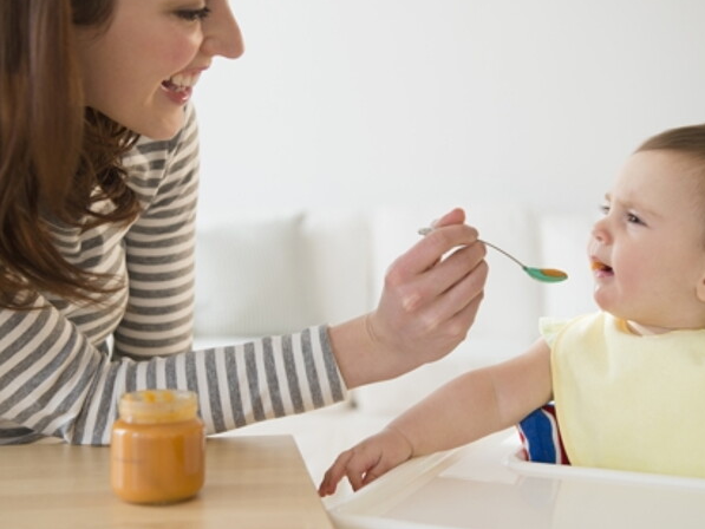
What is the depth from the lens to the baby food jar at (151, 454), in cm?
86.7
